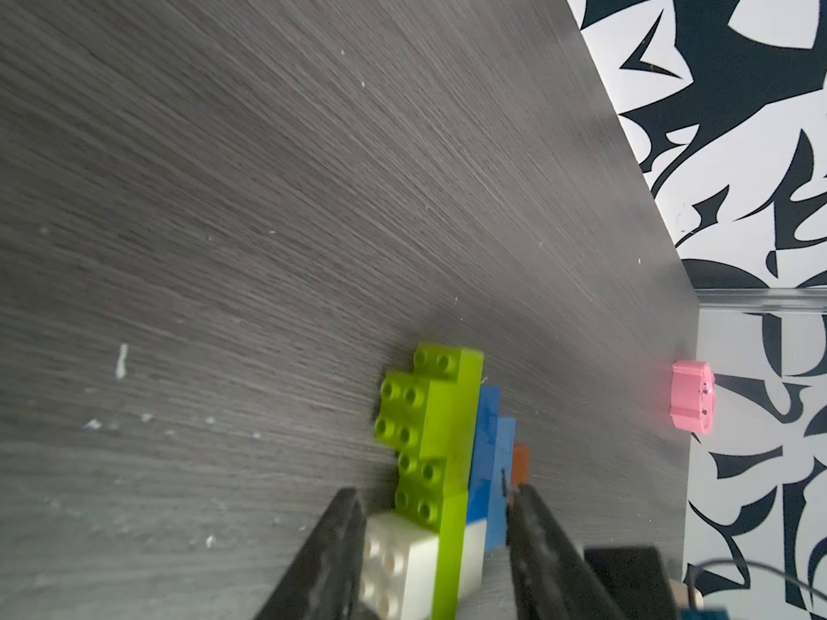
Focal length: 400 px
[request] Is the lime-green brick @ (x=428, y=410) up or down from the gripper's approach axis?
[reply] down
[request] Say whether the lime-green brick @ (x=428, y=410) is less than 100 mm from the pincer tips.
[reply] yes
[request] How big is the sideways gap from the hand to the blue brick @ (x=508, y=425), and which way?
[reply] right by 4.5 cm
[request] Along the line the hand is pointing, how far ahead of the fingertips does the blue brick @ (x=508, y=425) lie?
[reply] 10.6 cm
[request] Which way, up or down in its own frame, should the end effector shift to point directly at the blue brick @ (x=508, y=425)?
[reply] down
